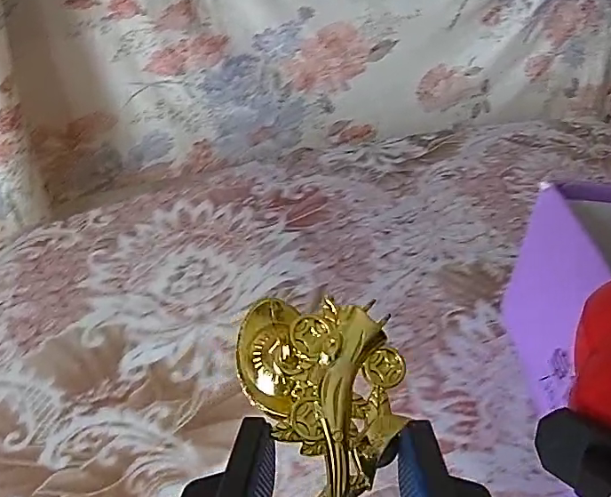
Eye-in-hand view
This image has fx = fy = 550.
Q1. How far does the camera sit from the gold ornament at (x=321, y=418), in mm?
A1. approx. 119 millimetres

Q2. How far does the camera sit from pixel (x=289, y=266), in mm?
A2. approx. 427 millimetres

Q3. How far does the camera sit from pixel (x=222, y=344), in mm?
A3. approx. 362 millimetres

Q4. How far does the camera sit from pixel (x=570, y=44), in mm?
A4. approx. 962 millimetres

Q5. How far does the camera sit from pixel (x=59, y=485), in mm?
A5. approx. 269 millimetres

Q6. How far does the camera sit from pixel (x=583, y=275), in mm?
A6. approx. 274 millimetres

